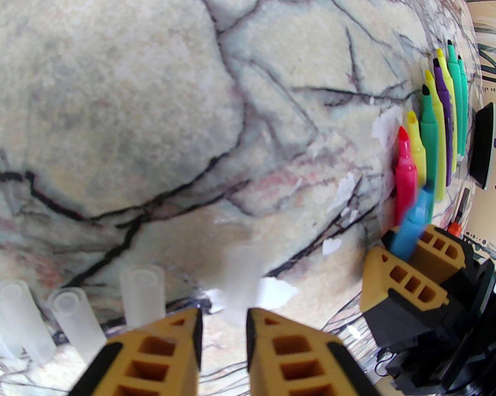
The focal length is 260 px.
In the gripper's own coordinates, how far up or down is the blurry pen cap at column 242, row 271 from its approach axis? Up: 0.5 cm
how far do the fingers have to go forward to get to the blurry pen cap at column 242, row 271 1.6 cm
